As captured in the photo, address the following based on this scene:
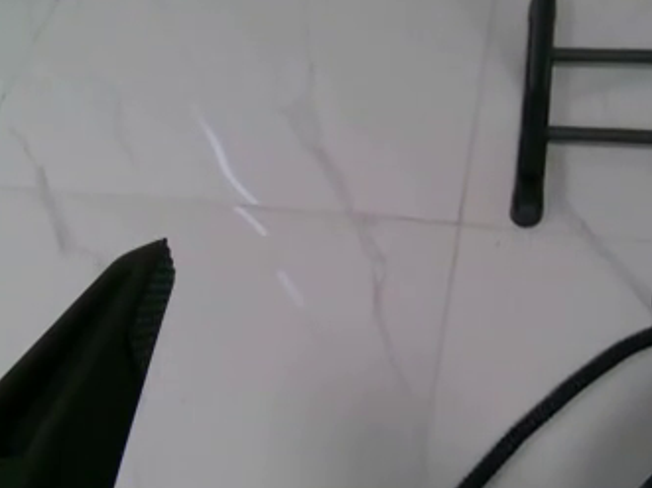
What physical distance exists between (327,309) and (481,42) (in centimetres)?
48.6

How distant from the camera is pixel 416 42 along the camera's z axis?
1.000 m

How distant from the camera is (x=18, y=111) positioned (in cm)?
109.6

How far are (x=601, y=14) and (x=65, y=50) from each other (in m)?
0.888

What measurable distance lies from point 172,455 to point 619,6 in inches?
35.38

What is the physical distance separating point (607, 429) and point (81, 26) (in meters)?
1.067

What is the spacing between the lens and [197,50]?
108.4 centimetres

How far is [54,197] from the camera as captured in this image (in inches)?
38.97

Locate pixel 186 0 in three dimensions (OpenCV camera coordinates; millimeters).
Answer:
(-241, -424, 1148)

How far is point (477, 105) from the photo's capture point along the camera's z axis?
918 mm

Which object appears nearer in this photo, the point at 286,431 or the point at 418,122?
the point at 286,431

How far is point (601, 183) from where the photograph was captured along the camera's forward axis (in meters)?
0.818

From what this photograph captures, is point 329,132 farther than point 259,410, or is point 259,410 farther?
point 329,132

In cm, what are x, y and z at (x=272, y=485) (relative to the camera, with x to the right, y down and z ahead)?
(-5.9, 27.6, 71.7)

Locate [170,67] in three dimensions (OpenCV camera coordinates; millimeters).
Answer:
(-252, -288, 1076)

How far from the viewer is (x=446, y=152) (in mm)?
890

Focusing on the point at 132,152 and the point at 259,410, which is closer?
the point at 259,410

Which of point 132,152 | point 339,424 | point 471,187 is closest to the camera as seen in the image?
point 339,424

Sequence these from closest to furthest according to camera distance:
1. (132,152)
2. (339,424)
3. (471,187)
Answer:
(339,424) < (471,187) < (132,152)

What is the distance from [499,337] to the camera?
74.8cm

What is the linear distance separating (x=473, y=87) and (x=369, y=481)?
1.884 ft

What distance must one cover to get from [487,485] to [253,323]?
347mm

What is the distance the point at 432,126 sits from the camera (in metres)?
0.917
